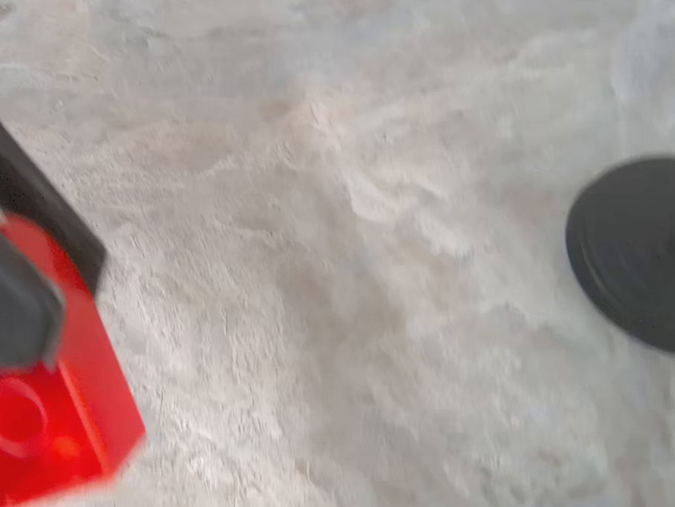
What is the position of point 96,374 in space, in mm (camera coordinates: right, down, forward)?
(-50, 23, 95)

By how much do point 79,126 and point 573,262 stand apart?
0.319m

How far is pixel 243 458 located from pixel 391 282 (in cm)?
12.9

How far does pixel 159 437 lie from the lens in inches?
9.72

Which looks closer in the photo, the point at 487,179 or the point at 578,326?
the point at 578,326

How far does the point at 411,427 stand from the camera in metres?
0.279

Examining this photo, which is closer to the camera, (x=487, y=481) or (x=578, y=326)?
(x=487, y=481)

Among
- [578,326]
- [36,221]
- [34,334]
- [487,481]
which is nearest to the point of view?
[34,334]

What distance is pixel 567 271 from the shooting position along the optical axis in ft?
1.112

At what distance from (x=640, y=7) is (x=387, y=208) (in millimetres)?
252

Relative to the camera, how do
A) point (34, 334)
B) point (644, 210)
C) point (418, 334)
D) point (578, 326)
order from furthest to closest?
1. point (644, 210)
2. point (578, 326)
3. point (418, 334)
4. point (34, 334)

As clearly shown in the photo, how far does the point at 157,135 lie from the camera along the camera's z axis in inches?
12.90

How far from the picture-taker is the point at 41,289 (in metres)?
0.078

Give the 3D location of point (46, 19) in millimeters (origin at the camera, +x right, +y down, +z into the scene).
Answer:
(-218, -164, 355)

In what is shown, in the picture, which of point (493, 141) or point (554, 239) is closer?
point (554, 239)

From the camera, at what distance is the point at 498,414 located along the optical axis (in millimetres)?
292

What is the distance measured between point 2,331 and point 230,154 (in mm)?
267

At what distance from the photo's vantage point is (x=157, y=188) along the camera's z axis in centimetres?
31.0

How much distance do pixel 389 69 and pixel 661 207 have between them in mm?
181

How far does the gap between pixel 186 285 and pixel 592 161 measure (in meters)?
0.270

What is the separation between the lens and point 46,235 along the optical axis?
0.097 m

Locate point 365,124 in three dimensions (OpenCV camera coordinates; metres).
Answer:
(0.014, -0.079, 0.361)

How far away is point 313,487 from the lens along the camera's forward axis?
255mm
